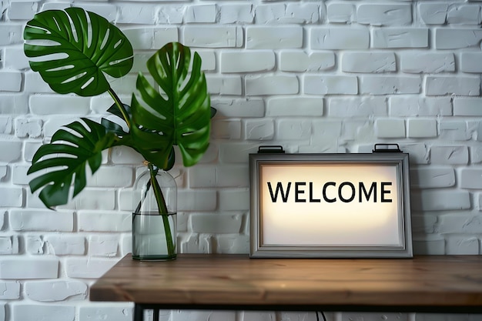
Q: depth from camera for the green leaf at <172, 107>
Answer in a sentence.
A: The depth is 1.72 metres.
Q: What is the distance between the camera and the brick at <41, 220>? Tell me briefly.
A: About 1.95 metres from the camera.
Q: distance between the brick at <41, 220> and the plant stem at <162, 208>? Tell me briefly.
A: Straight line: 0.35 metres.
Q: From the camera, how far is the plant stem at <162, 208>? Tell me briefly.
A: About 1.81 metres from the camera.
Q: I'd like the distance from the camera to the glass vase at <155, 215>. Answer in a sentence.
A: Its depth is about 1.81 metres.
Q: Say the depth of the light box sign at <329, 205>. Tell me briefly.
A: Somewhere near 1.89 metres.
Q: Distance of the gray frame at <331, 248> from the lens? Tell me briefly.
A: 1.85 metres or so.
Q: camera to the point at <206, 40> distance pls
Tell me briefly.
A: 1.96 metres.
